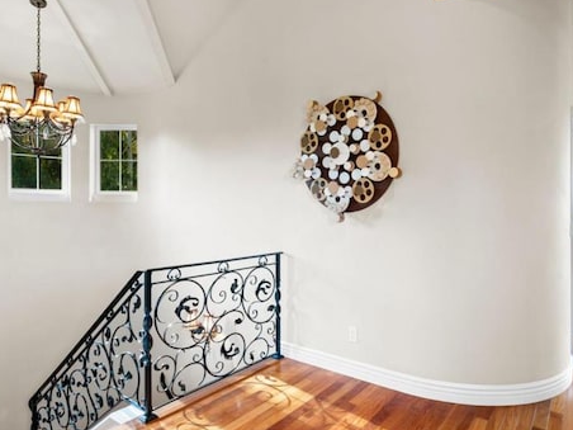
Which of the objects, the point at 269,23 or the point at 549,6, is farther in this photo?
the point at 269,23

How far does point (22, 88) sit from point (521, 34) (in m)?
5.85

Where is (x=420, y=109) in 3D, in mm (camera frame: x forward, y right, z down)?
(2943, 1045, -822)

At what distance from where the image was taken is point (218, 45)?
15.2ft

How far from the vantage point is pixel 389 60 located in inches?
122

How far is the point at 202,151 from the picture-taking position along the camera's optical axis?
4.79m

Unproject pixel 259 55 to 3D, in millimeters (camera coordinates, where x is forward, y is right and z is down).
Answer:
(4140, -274, -1684)

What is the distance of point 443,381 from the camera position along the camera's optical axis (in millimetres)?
2879

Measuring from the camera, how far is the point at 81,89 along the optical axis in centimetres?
576

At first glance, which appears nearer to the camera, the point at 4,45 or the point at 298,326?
the point at 298,326

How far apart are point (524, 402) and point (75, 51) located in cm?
588

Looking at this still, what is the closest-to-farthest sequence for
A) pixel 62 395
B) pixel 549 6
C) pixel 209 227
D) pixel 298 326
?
pixel 549 6, pixel 298 326, pixel 209 227, pixel 62 395

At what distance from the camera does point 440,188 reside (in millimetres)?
2874

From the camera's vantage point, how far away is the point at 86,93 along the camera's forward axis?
229 inches

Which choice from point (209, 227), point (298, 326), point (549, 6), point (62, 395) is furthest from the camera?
point (62, 395)

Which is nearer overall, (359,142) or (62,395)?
(359,142)

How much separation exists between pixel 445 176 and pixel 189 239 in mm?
3215

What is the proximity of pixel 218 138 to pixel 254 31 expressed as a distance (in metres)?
1.23

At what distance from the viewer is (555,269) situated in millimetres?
2847

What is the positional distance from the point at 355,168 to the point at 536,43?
1653 mm

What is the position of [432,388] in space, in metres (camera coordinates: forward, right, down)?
(2.90, 1.10, 1.29)

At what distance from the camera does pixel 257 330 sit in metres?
4.15

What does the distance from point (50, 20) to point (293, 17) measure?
2.70 m
